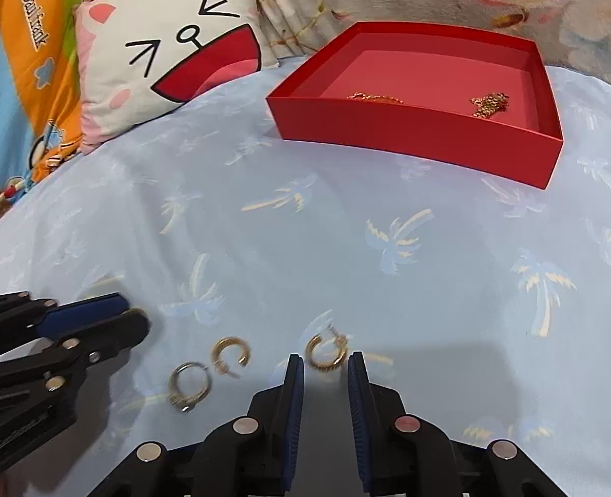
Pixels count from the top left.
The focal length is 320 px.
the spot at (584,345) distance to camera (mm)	106
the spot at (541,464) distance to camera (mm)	76
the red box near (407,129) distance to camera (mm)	221
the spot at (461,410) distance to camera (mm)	103
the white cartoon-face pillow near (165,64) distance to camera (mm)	411
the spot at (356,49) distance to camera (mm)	377
